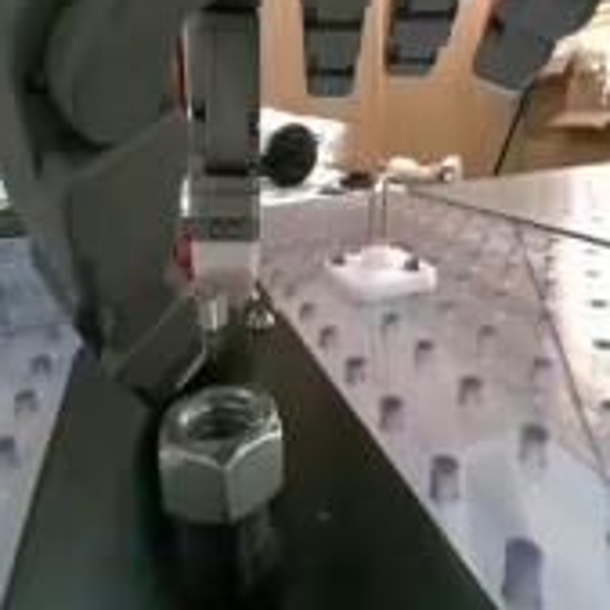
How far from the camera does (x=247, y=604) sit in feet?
0.24

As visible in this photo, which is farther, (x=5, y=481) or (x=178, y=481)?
(x=5, y=481)

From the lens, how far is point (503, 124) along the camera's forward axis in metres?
3.06

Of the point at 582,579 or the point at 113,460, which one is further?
the point at 113,460

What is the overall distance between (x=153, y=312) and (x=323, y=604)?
0.161 ft

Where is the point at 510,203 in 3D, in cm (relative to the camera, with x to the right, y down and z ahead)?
(15.6, -5.8, 36.9)

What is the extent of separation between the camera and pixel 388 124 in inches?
109.83

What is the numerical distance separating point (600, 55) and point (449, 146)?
0.92 meters

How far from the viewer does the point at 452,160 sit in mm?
2728

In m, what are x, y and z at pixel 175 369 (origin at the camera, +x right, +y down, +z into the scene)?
(-0.028, 0.010, 0.106)

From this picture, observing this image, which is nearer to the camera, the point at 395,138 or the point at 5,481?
the point at 5,481

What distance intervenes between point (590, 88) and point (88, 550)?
333.3cm

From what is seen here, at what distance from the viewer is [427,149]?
2.91 m

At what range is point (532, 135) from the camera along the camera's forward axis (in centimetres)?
304.6

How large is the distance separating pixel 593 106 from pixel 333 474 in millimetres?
3306

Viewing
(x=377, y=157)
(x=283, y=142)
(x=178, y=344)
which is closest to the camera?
(x=178, y=344)

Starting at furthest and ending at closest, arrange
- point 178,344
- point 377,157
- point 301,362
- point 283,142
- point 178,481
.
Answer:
point 377,157 → point 283,142 → point 301,362 → point 178,344 → point 178,481

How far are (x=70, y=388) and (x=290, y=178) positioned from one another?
90.2 cm

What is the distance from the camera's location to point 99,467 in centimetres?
10.3

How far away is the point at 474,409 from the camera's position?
129 millimetres

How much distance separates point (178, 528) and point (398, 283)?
14.3 cm

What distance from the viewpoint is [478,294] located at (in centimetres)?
20.2

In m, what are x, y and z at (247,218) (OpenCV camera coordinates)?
(-0.018, -0.021, 0.157)
